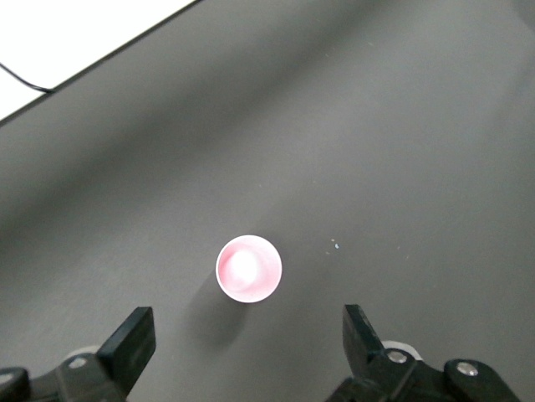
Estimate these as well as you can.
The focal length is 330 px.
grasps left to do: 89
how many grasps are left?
There are 89 grasps left.
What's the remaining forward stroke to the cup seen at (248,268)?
24 centimetres in the pointing direction.
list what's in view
pink cup, grey surface, black gripper fingers, dark cable, bright white area
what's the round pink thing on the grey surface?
It looks like a small pink cup seen from above.
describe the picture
A wrist camera view looks down at a small pink cup on a grey surface, with two black gripper fingers at the bottom edge and a bright white area with a dark cable at the top left.
